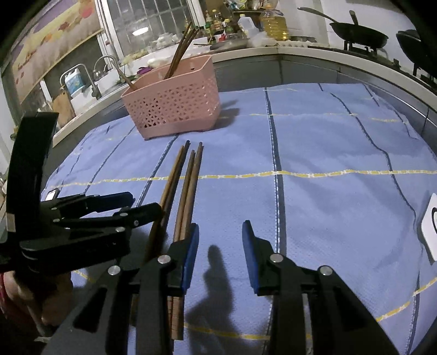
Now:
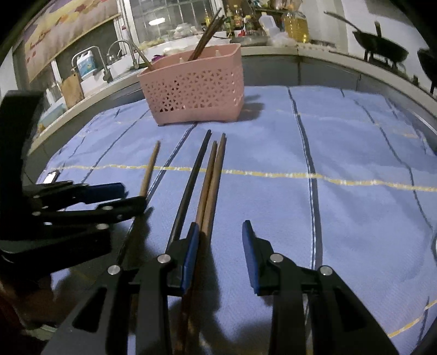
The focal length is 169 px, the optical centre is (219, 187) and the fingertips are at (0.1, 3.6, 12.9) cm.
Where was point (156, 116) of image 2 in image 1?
[141, 131]
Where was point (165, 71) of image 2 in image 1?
[144, 90]
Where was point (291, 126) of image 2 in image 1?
[263, 128]
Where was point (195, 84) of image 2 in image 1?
[172, 100]
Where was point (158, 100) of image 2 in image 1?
[141, 117]
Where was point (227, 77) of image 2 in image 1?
[199, 91]
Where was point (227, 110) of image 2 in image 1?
[203, 120]
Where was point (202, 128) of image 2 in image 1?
[182, 139]
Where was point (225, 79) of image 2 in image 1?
[197, 92]
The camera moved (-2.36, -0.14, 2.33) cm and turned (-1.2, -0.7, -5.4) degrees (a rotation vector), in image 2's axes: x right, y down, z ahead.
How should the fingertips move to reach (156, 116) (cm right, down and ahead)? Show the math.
In image 1: (141, 131)
Lens distortion: too large to triangulate
Depth by eye: about 26.5 cm
Right of the camera: about -11.3 cm
Down from the camera: about -12.6 cm
From the fingertips = (right, down, depth) - fingertips = (-11.3, -12.6, 26.5) - (0.1, 3.6, 12.9) = (-11.4, -16.2, 13.6) cm
Is that point where the fingertips would close? no
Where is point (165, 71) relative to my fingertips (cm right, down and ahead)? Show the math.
In image 1: (144, 90)
Lens distortion: too large to triangulate
Depth by eye: about 19.3 cm
Right of the camera: about -7.9 cm
Down from the camera: about -16.9 cm
From the fingertips = (right, down, depth) - fingertips = (-7.9, -16.9, 19.3) - (0.1, 3.6, 12.9) = (-8.0, -20.5, 6.4) cm
Is that point where the fingertips would close? no
